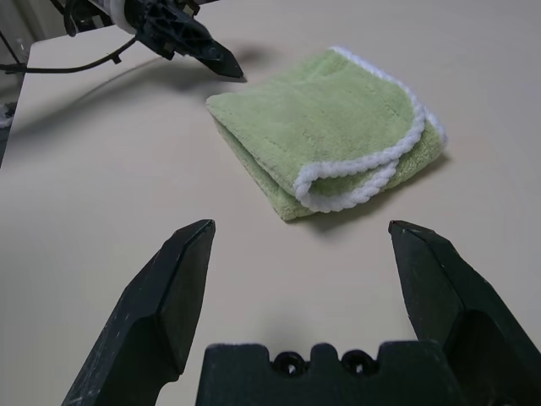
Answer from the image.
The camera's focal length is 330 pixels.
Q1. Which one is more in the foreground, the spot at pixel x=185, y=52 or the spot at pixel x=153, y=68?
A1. It's the spot at pixel x=185, y=52.

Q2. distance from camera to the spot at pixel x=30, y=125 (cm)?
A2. Somewhere near 34.1 cm.

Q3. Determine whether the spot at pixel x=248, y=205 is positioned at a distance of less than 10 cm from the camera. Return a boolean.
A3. false

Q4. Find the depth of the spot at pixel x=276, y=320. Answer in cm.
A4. 17.4 cm, roughly.

